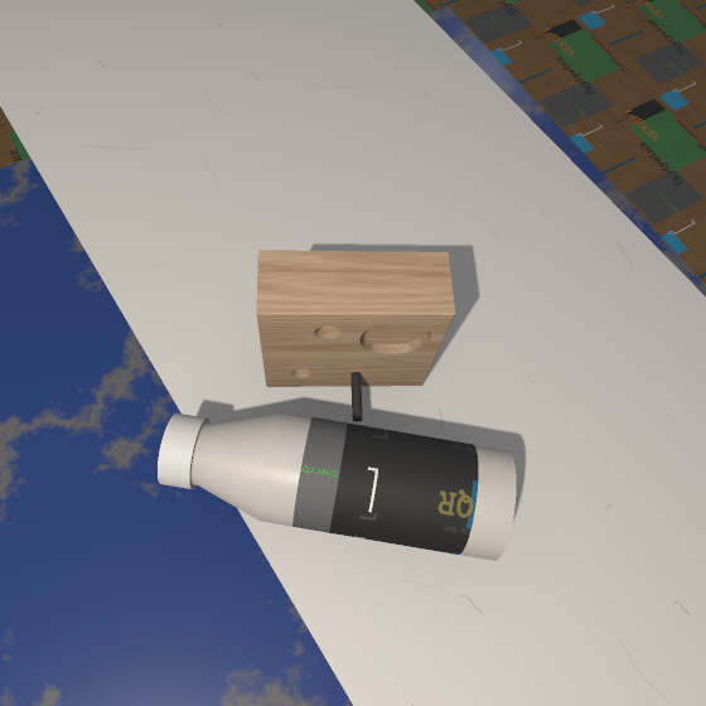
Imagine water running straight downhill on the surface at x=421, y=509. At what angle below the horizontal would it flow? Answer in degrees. 32 deg
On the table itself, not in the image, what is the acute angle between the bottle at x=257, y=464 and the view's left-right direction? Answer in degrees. 9 deg
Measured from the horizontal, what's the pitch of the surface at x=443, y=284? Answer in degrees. 0 deg
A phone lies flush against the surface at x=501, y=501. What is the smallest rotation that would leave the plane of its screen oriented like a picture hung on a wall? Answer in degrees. 79 deg
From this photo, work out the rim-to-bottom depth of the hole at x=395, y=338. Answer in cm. 0.4 centimetres
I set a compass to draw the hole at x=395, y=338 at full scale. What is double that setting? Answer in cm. 3.0 centimetres
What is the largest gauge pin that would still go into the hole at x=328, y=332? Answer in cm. 1.1 centimetres
